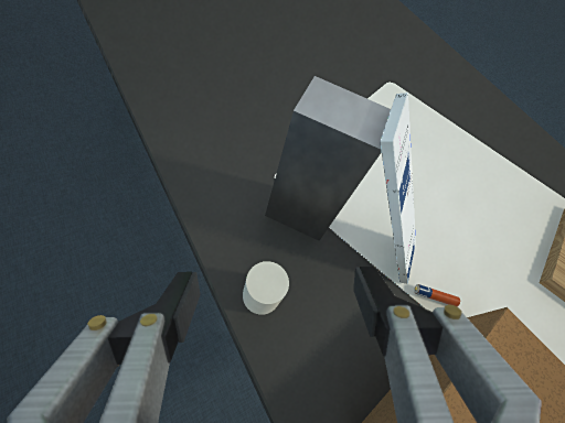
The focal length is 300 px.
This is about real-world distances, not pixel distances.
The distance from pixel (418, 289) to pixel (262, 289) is 165 mm.
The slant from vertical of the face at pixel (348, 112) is 90 deg.
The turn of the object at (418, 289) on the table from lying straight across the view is 15 deg.
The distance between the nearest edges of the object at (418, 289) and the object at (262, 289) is 138 mm.
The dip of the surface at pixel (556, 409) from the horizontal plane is 0 deg.
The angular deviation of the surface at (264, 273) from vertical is 90 deg.
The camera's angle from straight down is 31 deg.
